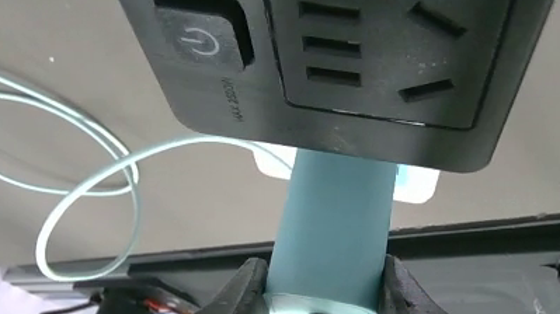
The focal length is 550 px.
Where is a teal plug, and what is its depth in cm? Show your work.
Pixel: (336, 219)
Endpoints: (276, 235), (385, 252)
Size in the image = sqrt((385 - 276)^2 + (252 - 235)^2) = 110 px
Physical size ≈ 2.6 cm
Distance = focal length * physical size / size in the image = 550 * 2.6 / 110 = 13.0 cm
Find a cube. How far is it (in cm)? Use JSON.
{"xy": [354, 4], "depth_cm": 7.0}
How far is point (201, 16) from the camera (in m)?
0.07
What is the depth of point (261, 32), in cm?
7.8
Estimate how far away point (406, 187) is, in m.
0.23
